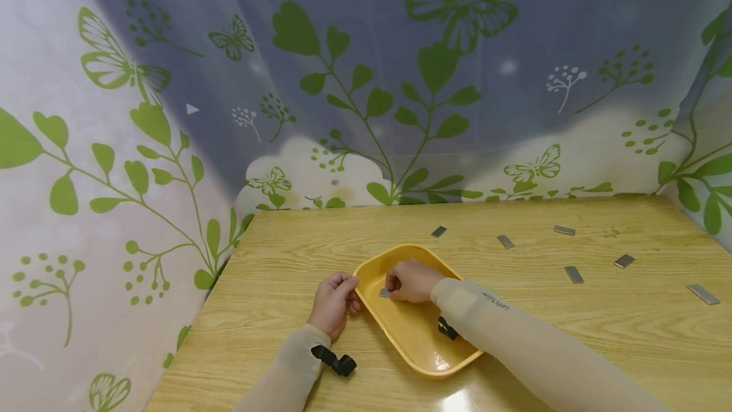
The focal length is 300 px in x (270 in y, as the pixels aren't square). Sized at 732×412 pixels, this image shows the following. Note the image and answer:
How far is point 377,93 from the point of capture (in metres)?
0.533

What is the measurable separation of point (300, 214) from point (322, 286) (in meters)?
0.328

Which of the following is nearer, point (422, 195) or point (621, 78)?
point (621, 78)

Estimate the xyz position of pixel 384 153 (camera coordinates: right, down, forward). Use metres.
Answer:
(0.040, -0.125, 0.638)

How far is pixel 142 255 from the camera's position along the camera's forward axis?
466mm

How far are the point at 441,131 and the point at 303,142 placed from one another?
0.947 ft

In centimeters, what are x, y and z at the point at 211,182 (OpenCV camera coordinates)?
(-34.0, -5.7, 66.1)

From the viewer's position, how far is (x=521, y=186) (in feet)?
2.182

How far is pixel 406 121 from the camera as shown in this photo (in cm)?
56.5

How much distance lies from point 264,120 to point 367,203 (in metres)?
0.326

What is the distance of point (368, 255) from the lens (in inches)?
26.05

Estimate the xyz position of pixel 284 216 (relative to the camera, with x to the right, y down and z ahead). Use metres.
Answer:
(-0.220, 0.033, 0.812)

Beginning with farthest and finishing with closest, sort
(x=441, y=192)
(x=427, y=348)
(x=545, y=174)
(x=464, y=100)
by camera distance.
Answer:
(x=441, y=192)
(x=545, y=174)
(x=464, y=100)
(x=427, y=348)

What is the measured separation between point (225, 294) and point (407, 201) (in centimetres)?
47.9

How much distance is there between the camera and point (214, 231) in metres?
0.664

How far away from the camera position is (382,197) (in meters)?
0.768

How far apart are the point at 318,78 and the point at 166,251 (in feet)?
1.398

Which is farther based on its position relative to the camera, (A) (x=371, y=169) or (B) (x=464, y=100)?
(A) (x=371, y=169)

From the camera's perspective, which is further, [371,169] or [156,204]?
[371,169]

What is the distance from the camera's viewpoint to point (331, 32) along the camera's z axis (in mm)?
470

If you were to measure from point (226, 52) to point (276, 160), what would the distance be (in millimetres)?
260

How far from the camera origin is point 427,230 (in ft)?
2.274

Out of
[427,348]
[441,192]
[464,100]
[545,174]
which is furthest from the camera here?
[441,192]
